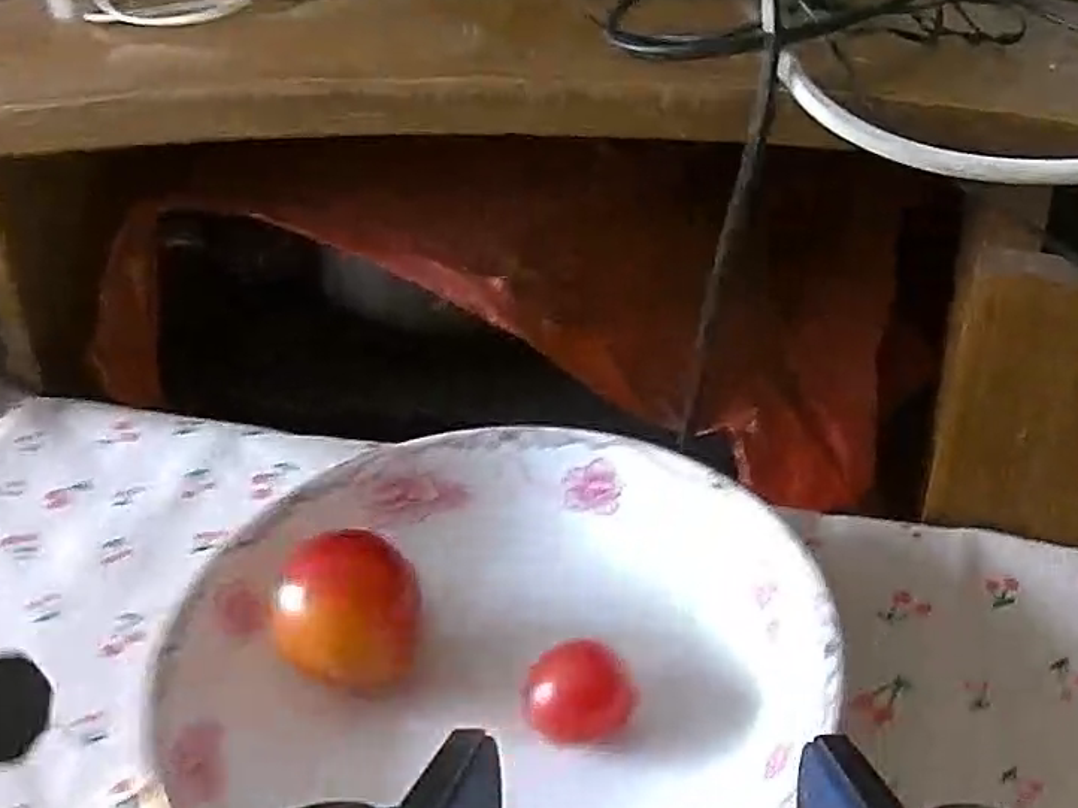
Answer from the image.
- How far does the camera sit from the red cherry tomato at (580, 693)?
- about 27.2 centimeters
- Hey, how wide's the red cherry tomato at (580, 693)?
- about 2.8 centimeters
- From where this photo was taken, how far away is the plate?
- about 33.1 centimeters
